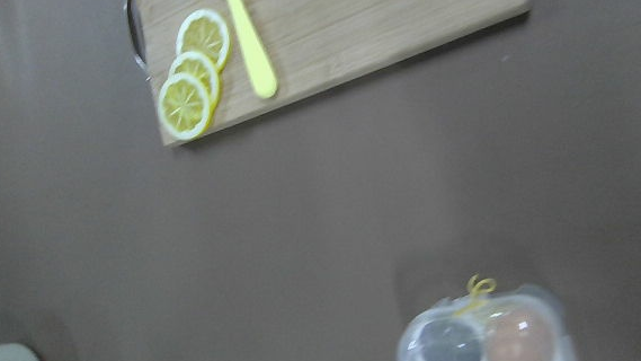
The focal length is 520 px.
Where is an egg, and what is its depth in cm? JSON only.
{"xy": [518, 336], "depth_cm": 30.3}
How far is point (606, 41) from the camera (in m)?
0.33
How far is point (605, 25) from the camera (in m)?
0.33
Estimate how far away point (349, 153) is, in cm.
40.7
